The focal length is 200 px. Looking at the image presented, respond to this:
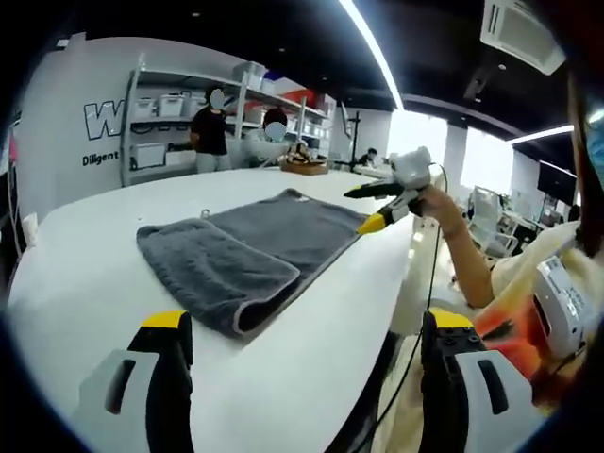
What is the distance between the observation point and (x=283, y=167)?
1.487 metres

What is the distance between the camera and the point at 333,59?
2859 mm

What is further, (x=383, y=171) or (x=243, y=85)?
(x=383, y=171)

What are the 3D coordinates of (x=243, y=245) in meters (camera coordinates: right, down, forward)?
(-0.113, 0.035, 0.345)

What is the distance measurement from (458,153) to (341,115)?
358.8cm

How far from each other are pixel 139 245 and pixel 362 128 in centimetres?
623.2

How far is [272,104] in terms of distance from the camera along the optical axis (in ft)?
10.653

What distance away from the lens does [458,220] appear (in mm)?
322

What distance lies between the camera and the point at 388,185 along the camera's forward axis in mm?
392

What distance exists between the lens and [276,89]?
346.6 centimetres

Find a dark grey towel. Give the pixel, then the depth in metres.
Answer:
[247,243], 0.363 metres

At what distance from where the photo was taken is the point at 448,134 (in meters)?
4.051

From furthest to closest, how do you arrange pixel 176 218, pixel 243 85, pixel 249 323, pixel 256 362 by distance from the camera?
pixel 243 85
pixel 176 218
pixel 249 323
pixel 256 362

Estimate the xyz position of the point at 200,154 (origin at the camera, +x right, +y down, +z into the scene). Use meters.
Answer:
(-1.117, -0.762, 1.814)

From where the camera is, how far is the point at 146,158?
162.5cm

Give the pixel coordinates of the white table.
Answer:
(85, 255)

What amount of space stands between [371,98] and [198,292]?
616.1 cm

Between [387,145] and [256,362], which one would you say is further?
[387,145]

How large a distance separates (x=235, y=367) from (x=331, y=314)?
133 millimetres
